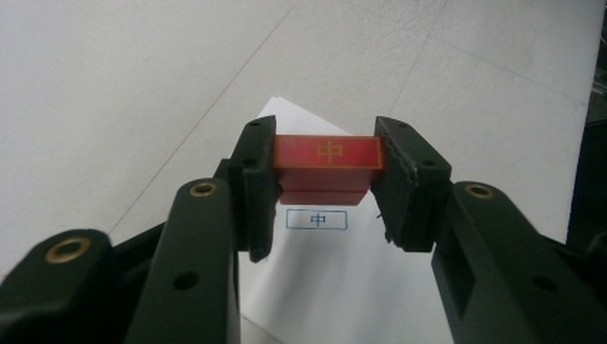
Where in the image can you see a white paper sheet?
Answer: (337, 280)
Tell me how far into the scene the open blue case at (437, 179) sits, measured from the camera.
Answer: Open blue case not found.
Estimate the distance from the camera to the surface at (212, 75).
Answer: 18.7 cm.
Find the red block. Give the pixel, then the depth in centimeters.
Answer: (328, 158), 9.4 cm
